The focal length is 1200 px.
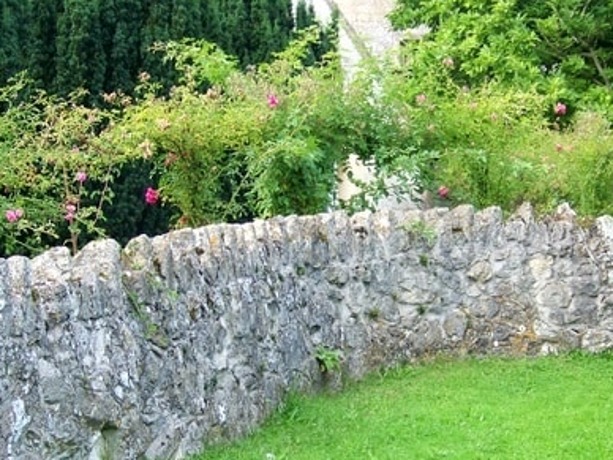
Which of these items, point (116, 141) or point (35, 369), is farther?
point (116, 141)

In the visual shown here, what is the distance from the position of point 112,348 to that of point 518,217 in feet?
20.4

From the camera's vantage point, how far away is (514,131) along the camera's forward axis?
14676 millimetres

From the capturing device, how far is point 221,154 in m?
13.1

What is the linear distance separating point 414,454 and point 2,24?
27.6 ft

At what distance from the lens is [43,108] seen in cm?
1431

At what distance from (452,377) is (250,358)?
2803 millimetres

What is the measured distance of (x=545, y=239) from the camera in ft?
41.6

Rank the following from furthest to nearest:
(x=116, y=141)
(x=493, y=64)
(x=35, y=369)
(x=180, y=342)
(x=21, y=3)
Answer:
1. (x=493, y=64)
2. (x=21, y=3)
3. (x=116, y=141)
4. (x=180, y=342)
5. (x=35, y=369)

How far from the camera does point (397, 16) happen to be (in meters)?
22.6

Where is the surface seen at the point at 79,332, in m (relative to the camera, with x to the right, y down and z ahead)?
(-1.37, 0.62, 7.29)

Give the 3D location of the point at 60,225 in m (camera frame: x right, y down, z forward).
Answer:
(-2.67, -0.05, 13.20)

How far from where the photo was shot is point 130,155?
12192 mm

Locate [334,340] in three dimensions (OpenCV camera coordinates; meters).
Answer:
(0.26, 1.02, 11.06)

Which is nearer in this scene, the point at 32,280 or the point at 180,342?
the point at 32,280

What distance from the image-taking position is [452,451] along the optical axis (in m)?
8.68

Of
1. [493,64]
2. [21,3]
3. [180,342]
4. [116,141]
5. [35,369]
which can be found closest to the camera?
[35,369]

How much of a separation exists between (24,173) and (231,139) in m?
2.79

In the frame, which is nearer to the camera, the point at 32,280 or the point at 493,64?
the point at 32,280

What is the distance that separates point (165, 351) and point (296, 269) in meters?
2.59

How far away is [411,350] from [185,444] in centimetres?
427

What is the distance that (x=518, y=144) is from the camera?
48.0ft

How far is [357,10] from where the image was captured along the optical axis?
974 inches
